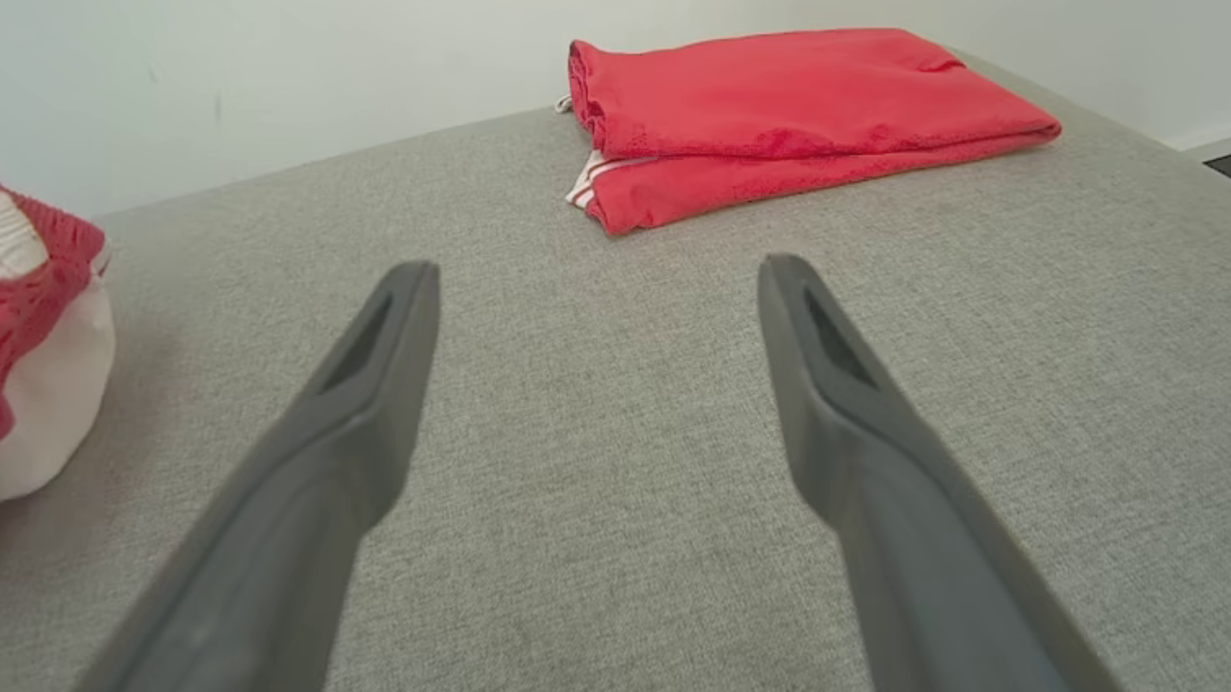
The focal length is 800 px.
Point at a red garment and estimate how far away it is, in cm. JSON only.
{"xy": [738, 119], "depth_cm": 35.1}
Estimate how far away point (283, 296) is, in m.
0.321
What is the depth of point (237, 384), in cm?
27.7
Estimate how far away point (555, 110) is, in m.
0.474
